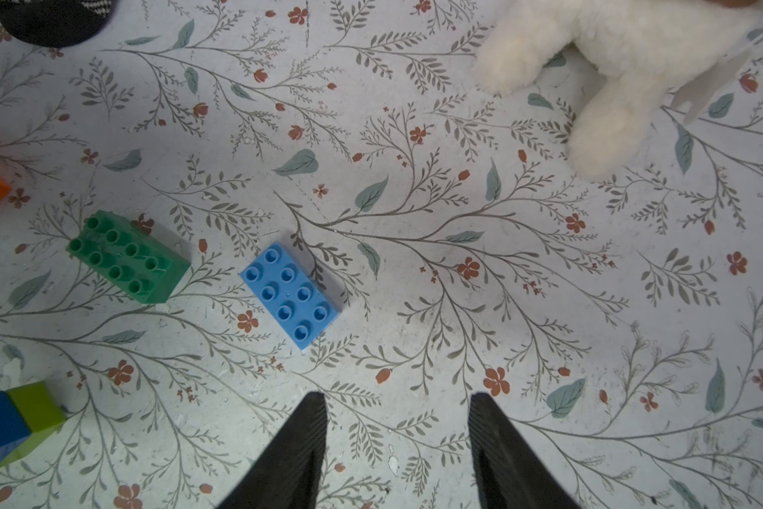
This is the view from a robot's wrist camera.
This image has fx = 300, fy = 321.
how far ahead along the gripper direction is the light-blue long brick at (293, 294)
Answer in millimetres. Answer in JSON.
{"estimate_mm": 99}
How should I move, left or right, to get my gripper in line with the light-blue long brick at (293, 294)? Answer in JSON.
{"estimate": "left"}
